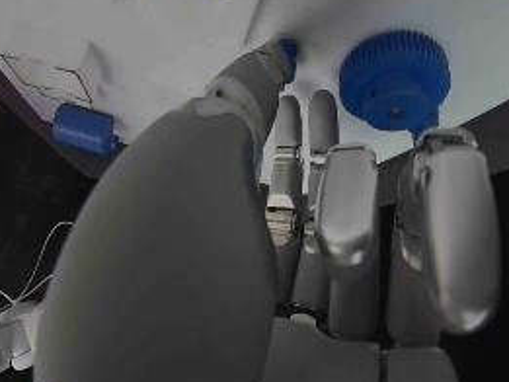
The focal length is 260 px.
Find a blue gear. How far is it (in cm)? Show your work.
Location: (391, 78)
Edge pixels: (384, 131), (404, 30)
Apparent size = √((404 − 384)² + (131 − 30)²) = 103 px
Real size ≈ 4.3 cm
Depth = focal length × real size / apparent size = 260 × 4.3 / 103 = 10.9 cm
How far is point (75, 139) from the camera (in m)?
0.23
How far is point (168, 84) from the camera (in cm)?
17.4
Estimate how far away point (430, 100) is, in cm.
10.4
